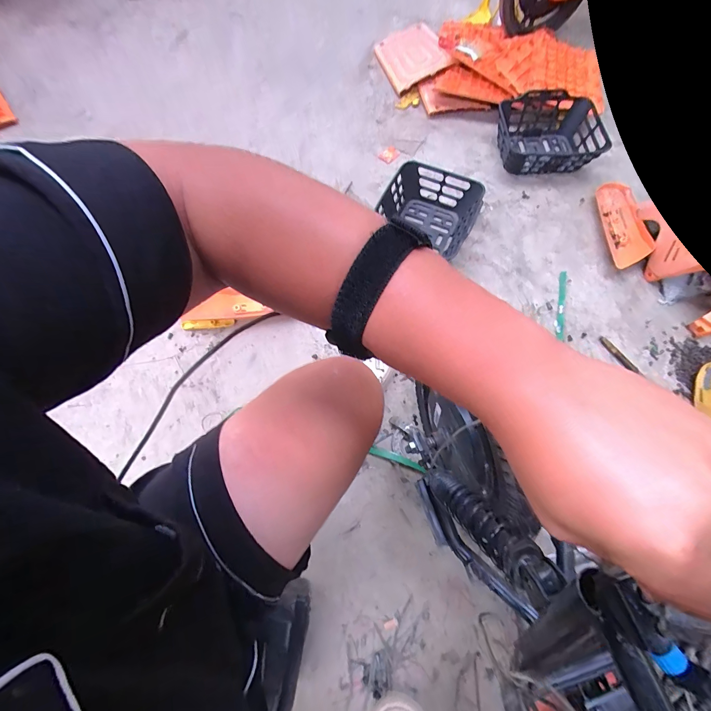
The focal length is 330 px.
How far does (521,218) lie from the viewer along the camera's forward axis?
3.726ft

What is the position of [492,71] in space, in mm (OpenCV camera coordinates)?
(551, -1135, 1322)

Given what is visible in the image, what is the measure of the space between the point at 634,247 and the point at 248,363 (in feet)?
4.013

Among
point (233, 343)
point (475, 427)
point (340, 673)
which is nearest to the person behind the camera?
point (475, 427)

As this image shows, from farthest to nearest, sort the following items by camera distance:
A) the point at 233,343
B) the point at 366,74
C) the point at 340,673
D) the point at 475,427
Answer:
the point at 366,74, the point at 233,343, the point at 340,673, the point at 475,427

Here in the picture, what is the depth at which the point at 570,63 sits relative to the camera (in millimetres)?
1329

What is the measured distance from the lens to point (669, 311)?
984mm

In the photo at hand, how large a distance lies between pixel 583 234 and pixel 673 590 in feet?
4.166

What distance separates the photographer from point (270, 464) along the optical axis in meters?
0.313

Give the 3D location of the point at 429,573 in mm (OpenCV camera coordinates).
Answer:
(164, 482, 732)

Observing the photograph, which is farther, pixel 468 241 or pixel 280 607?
pixel 468 241

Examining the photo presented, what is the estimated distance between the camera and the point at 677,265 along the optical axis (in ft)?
3.094

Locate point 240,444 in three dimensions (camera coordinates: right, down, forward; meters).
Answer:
(-0.113, 0.087, 0.323)

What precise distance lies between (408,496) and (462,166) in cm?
116.3

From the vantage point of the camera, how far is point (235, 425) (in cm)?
34.6

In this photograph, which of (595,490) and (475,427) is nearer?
(595,490)

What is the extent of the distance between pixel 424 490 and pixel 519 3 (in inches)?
81.93

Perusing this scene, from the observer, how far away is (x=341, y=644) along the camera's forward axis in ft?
2.268

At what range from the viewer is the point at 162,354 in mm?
909

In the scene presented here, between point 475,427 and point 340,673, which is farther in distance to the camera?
point 340,673

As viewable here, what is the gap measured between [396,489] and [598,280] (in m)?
0.899

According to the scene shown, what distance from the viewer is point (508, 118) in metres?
1.230
